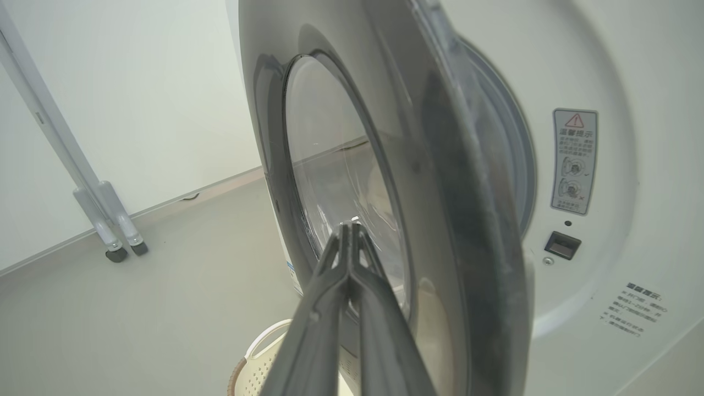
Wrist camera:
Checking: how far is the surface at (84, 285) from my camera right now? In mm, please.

804 mm

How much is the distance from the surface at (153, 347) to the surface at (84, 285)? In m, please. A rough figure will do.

0.38 m

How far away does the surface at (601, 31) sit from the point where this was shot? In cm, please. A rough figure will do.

15 cm

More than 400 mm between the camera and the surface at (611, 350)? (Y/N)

N

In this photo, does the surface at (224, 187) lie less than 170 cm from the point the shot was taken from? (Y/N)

Y

